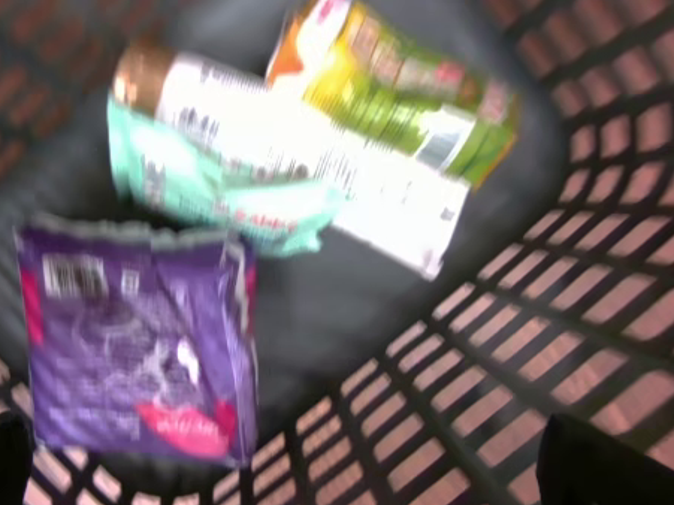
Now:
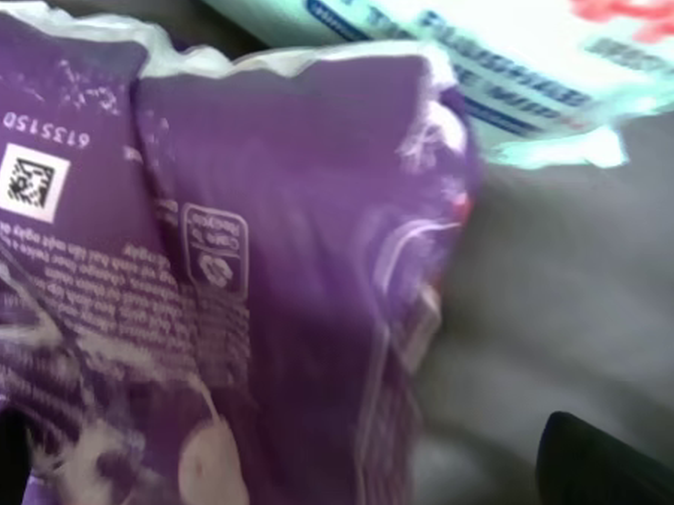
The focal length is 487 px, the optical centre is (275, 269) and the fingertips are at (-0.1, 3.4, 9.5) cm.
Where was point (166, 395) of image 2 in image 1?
[172, 334]
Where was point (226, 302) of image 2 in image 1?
[184, 309]
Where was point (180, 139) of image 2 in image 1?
[160, 264]
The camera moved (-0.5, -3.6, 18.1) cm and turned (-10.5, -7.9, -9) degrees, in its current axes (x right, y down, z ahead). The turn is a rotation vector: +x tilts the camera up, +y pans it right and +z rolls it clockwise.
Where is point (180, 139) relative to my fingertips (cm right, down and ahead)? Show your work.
Match in image 1: (160, 264)
Lens distortion: small
Corrected for the turn = (160, 264) rotated by (10.5, 7.9, 9) degrees = (236, 162)
Disparity in x = 236 − 180 = 56 px
Pixels from centre = 236 − 275 = -39 px
Depth = (focal length × move right − pixels from centre × move ahead) / disparity = (487 × (-0.5) − (-39) × 18.1) / 56 = (-243.5 − (-705.9)) / 56 = 462.4 / 56 = 8.3 cm
Right of the camera = (x − centre x) × depth / focal length = (180 − 275) × 8.3 / 487 = -1.6 cm
Down from the camera = (y − centre y) × depth / focal length = (139 − 269) × 8.3 / 487 = -2.2 cm
From the fingertips = (right, down, depth) − fingertips = (-1.6, -2.2, 8.3) − (-0.1, 3.4, 9.5) = (-1.5, -5.6, -1.2) cm
Between the fingers? no
